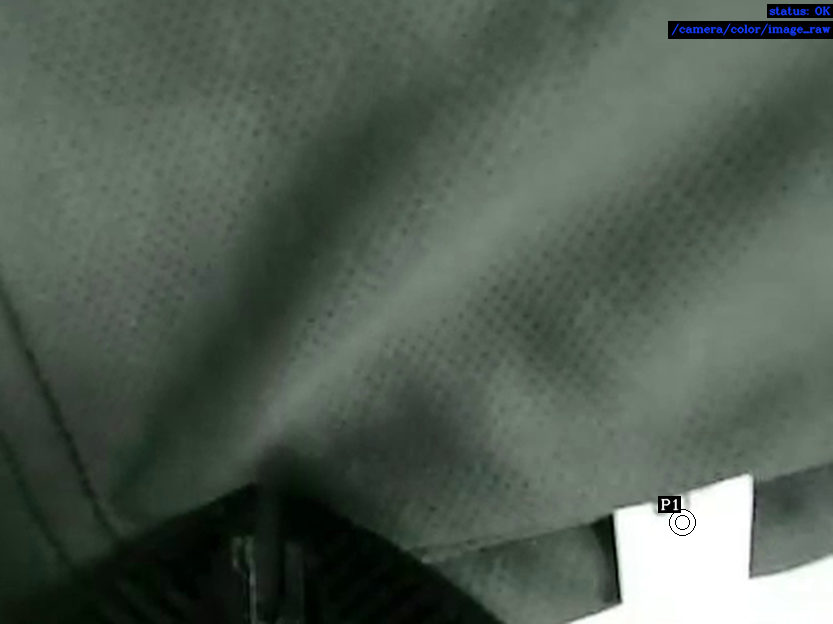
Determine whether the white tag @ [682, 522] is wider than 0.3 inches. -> yep
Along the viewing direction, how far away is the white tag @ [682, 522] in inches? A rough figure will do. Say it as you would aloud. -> five inches
